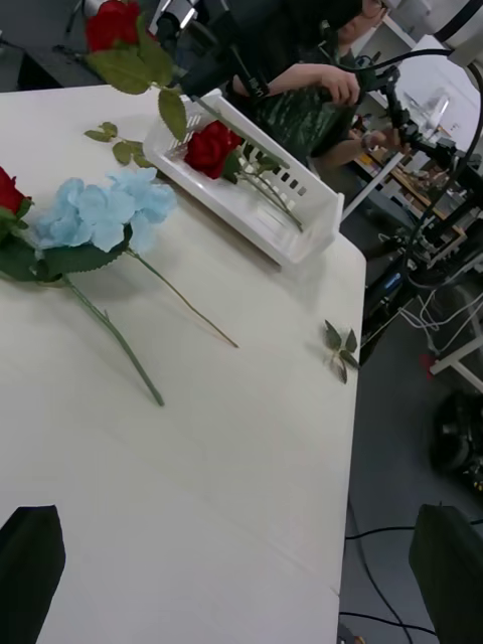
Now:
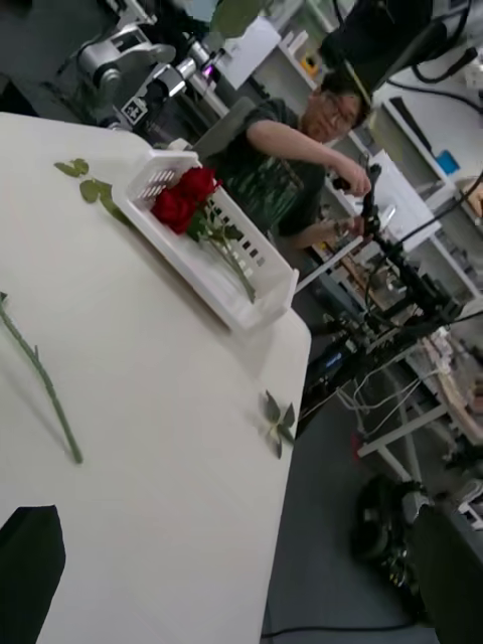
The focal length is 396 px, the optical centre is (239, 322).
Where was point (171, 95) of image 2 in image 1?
[183, 26]
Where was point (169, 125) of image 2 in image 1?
[186, 61]
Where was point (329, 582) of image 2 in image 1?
[412, 493]
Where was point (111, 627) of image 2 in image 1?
[212, 533]
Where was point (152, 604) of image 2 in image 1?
[244, 515]
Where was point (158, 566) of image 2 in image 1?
[244, 484]
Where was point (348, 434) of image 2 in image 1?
[418, 353]
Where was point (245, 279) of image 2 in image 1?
[288, 212]
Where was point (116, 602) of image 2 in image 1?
[213, 515]
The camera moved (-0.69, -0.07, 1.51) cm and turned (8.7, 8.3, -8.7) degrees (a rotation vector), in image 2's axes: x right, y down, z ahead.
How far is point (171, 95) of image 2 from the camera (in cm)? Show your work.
Same point in image 1: (183, 26)
Lens distortion: too large to triangulate
Depth ≈ 181.2 cm
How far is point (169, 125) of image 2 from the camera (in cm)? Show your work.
Same point in image 1: (186, 61)
Lens distortion: small
With the camera's turn undone = (186, 61) rotated by (-8.7, -8.3, 8.7) degrees = (167, 127)
Parallax in x = 167 - 169 = -2 px, too small to triangulate
Depth ≈ 338.4 cm
